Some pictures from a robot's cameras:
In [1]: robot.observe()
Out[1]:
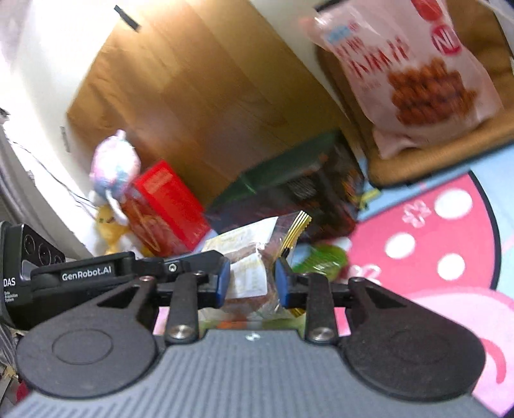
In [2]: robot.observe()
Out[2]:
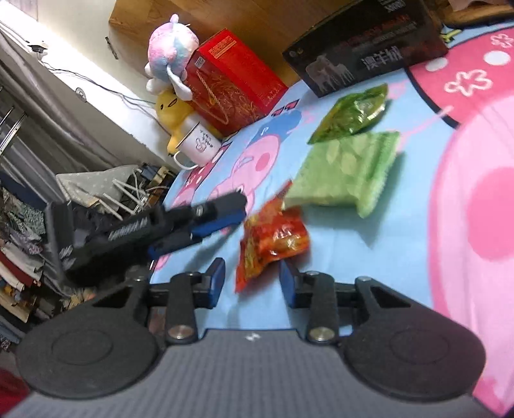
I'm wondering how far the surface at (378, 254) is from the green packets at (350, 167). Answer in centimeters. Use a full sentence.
A straight line from the green packets at (350, 167) to the surface at (378, 254) would be 5.6 centimeters long.
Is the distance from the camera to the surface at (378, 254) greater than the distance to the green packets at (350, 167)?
nope
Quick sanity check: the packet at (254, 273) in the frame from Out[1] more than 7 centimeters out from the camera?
yep
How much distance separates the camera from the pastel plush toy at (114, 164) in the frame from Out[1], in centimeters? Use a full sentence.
The pastel plush toy at (114, 164) in the frame from Out[1] has a depth from the camera of 48.2 centimeters.
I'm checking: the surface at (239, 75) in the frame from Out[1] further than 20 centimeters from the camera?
yep
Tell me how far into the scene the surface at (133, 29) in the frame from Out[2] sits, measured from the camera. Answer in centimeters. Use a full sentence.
The depth of the surface at (133, 29) in the frame from Out[2] is 49.4 centimeters.
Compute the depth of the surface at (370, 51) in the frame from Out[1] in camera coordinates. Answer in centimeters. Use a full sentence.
The range from the camera to the surface at (370, 51) in the frame from Out[1] is 22.8 centimeters.
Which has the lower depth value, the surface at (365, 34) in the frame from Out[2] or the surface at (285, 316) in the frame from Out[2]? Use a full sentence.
The surface at (365, 34) in the frame from Out[2] and the surface at (285, 316) in the frame from Out[2] differ in depth, and the closer of them is the surface at (285, 316) in the frame from Out[2].
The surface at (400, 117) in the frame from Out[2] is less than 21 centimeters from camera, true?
yep
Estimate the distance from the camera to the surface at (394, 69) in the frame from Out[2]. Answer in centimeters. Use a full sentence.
The surface at (394, 69) in the frame from Out[2] sits 19.5 centimeters from the camera.
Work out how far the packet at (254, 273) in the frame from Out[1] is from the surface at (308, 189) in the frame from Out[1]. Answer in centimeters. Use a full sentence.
Measured in 3D, the distance from the packet at (254, 273) in the frame from Out[1] to the surface at (308, 189) in the frame from Out[1] is 12.8 centimeters.
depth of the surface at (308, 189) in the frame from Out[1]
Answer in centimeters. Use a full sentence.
The camera sees the surface at (308, 189) in the frame from Out[1] at a depth of 23.3 centimeters.
